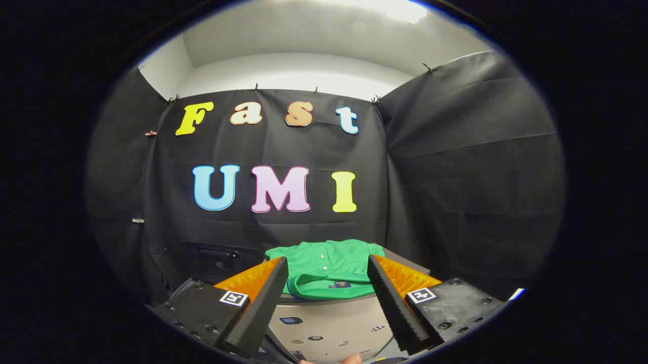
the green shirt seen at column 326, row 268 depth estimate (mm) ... 332
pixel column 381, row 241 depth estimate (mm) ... 1026
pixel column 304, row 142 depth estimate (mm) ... 1038
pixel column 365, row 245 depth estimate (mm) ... 433
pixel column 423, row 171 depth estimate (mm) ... 804
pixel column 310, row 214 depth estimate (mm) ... 964
